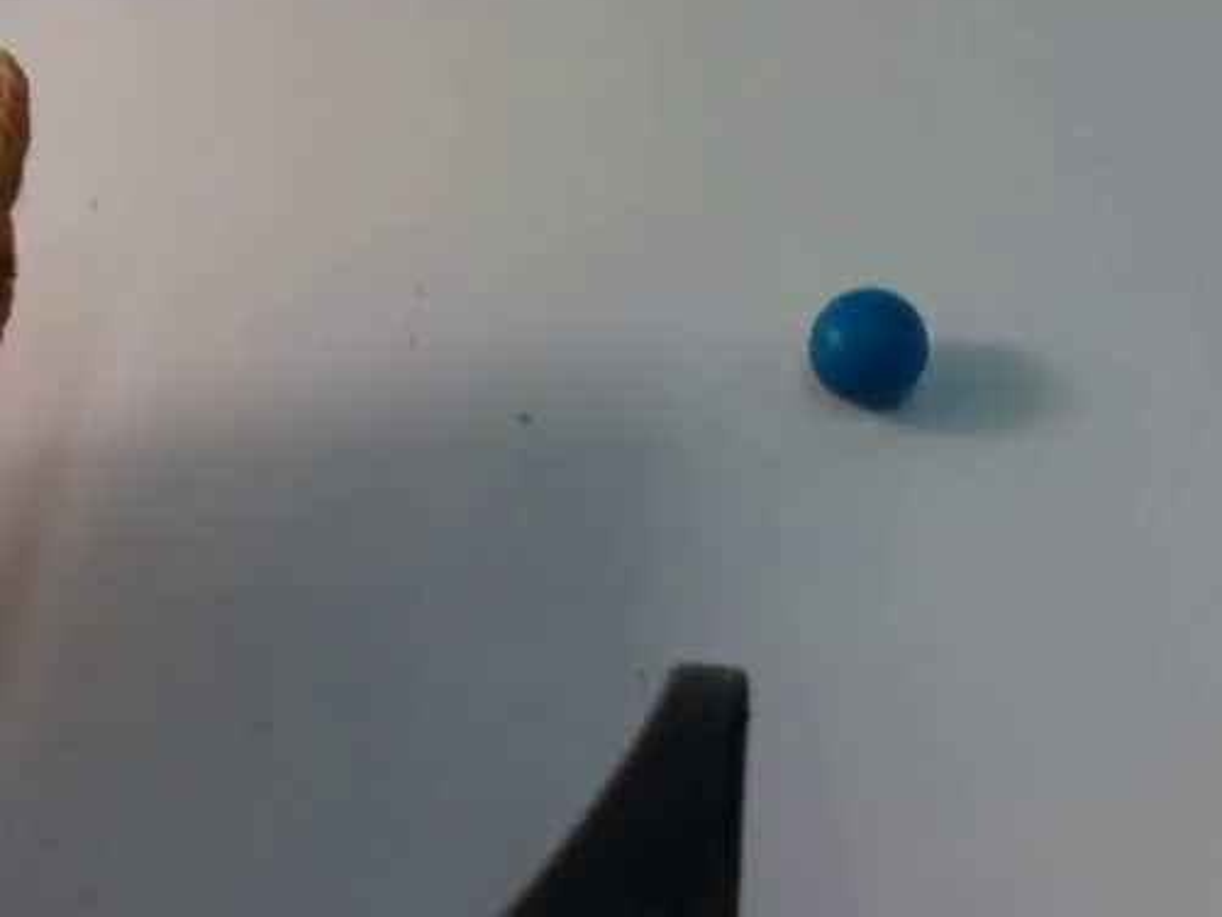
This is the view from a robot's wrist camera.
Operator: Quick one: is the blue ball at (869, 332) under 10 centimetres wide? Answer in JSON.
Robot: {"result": true}
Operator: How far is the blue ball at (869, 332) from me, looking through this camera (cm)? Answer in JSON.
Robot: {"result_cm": 51.6}
